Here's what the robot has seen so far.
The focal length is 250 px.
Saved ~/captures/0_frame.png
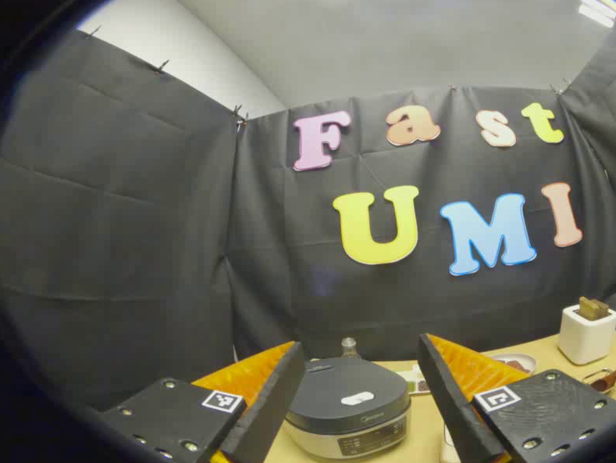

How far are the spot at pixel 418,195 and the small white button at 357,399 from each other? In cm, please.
84.7 cm
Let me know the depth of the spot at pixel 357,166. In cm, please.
103.9 cm
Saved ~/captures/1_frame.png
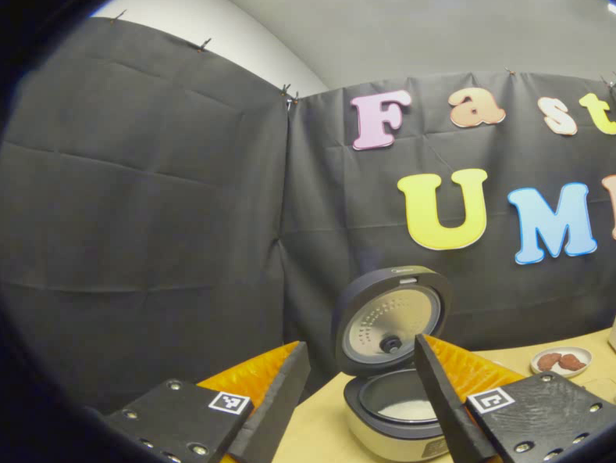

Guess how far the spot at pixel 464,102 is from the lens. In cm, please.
80.3 cm
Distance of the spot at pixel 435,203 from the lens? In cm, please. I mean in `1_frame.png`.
82.0 cm
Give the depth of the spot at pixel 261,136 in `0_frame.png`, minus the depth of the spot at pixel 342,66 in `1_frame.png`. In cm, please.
-122.2 cm
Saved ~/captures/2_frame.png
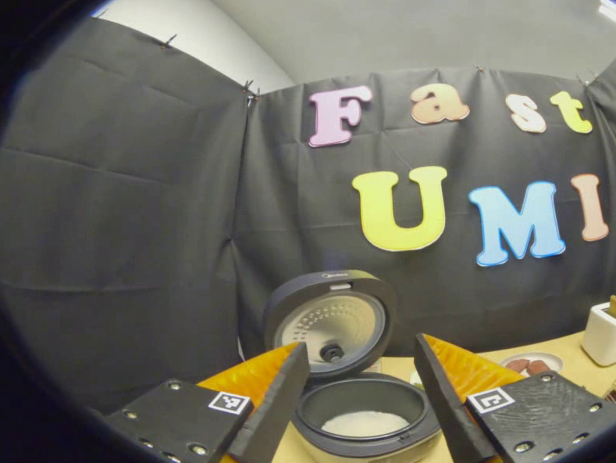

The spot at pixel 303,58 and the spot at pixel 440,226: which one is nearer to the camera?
the spot at pixel 440,226
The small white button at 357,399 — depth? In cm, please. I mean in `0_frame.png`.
29.6 cm
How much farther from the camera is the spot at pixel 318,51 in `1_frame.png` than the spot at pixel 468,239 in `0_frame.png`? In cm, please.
146.7 cm
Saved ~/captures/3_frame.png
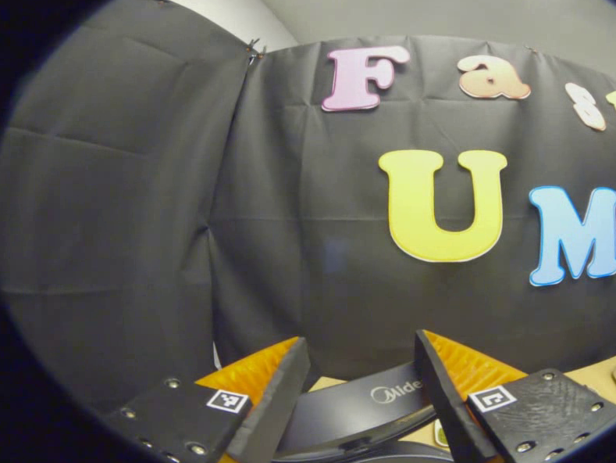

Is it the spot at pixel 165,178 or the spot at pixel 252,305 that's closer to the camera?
the spot at pixel 165,178
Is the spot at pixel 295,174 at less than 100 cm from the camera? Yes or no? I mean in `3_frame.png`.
yes
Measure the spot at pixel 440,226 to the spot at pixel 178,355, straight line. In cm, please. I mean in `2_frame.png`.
105.6 cm
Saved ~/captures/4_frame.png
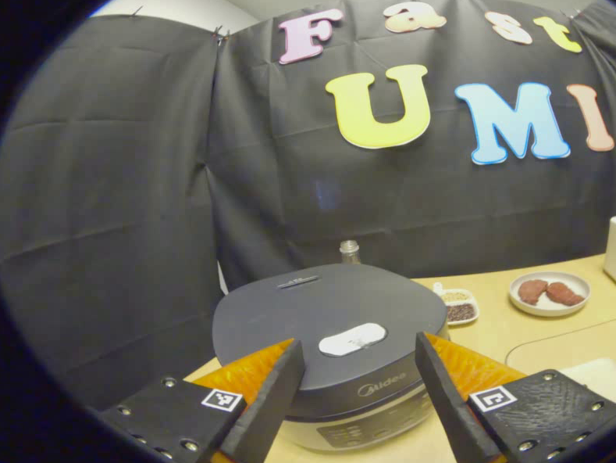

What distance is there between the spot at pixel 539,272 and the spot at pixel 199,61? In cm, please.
161.0 cm
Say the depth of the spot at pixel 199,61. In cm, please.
86.4 cm
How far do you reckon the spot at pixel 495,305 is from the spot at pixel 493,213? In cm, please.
34.4 cm
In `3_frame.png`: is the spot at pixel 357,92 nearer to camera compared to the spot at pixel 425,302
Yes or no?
no
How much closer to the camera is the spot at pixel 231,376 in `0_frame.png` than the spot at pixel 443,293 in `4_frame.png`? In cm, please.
42.2 cm
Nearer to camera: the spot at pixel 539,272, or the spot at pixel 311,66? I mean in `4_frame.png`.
the spot at pixel 539,272
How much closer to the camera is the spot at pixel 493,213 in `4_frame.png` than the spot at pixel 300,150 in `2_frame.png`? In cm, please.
45.1 cm
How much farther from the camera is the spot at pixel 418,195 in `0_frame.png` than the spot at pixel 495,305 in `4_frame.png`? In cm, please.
49.5 cm
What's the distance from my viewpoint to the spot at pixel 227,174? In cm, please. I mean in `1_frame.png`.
94.2 cm
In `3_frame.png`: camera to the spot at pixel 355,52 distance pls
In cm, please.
70.6 cm
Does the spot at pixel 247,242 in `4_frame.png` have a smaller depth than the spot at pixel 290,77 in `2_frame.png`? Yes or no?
yes
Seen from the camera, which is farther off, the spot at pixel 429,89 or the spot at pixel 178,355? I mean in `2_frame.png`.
the spot at pixel 429,89
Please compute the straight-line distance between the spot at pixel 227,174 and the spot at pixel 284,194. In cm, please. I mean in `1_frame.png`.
31.1 cm
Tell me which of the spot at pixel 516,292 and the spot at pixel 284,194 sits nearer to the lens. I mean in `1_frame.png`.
the spot at pixel 516,292
